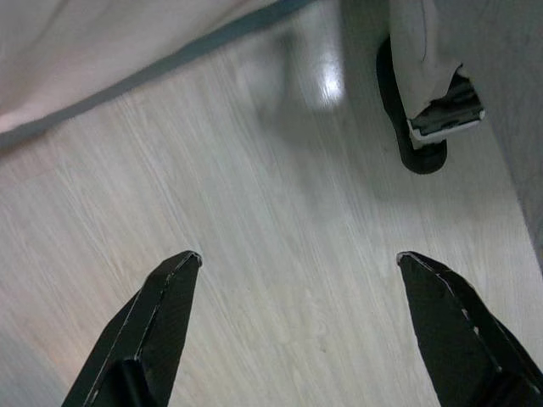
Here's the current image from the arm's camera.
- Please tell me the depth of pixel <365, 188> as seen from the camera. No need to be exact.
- 522 millimetres, roughly.
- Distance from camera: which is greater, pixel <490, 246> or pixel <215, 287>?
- The more distant is pixel <215, 287>.
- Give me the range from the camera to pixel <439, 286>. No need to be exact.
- Its depth is about 88 millimetres.
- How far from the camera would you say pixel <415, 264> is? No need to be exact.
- Looks like 103 millimetres.
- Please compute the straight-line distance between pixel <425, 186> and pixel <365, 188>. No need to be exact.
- Best guess: 86 millimetres.
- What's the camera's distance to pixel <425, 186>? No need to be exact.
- Depth: 506 millimetres.
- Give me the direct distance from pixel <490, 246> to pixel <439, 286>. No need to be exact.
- Estimated: 521 millimetres.
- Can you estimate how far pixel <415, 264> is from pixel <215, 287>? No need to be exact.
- 534 millimetres or so.
